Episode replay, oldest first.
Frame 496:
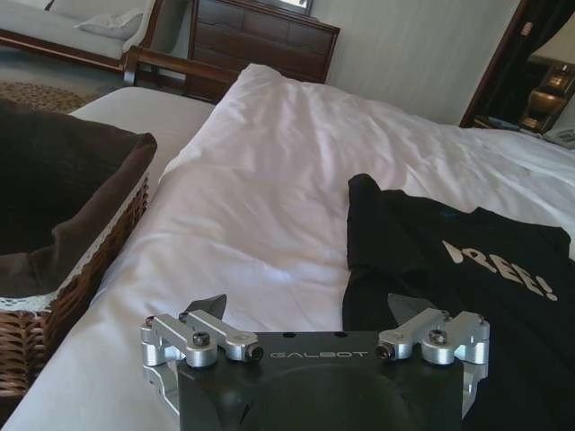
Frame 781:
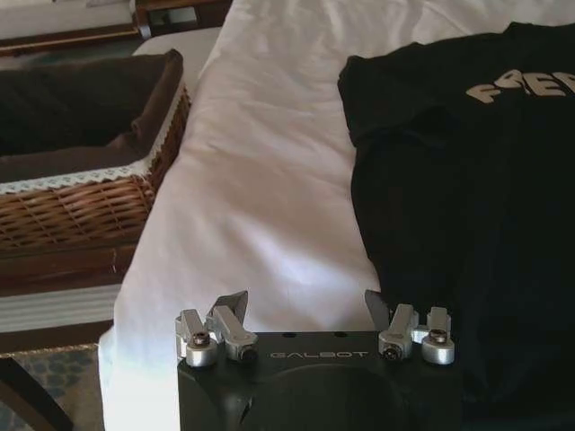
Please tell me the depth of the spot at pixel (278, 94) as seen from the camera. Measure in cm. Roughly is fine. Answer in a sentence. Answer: In this image, the depth of the spot at pixel (278, 94) is roughly 48 cm.
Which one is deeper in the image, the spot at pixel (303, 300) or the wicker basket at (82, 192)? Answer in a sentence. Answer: Given the wicker basket at (82, 192) and the spot at pixel (303, 300), the farther one from the lens is the wicker basket at (82, 192).
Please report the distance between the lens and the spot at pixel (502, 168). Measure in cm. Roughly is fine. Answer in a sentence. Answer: Measured from the camera, the spot at pixel (502, 168) is 33 cm away.
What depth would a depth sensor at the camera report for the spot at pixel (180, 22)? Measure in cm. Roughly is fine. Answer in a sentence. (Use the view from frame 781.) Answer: The z-distance from the camera to the spot at pixel (180, 22) is 298 cm.
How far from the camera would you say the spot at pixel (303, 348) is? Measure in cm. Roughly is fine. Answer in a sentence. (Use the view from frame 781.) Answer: As far as I can tell, the spot at pixel (303, 348) is 14 cm from the camera.
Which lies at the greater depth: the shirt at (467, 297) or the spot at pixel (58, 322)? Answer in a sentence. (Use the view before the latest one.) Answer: Comparing the shirt at (467, 297) with the spot at pixel (58, 322), the object at greater depth is the shirt at (467, 297).
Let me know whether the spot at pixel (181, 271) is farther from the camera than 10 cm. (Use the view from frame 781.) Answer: Yes.
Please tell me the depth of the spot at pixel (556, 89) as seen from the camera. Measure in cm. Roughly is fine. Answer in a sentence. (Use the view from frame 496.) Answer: The camera is separated from the spot at pixel (556, 89) by 218 cm.
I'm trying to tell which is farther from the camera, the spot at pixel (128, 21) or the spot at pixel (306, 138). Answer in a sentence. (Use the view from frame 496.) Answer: Of the spot at pixel (128, 21) and the spot at pixel (306, 138), the one sitting further away is the spot at pixel (128, 21).
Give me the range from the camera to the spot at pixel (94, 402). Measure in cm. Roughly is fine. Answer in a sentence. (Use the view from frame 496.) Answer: From the lens, the spot at pixel (94, 402) is about 20 cm away.
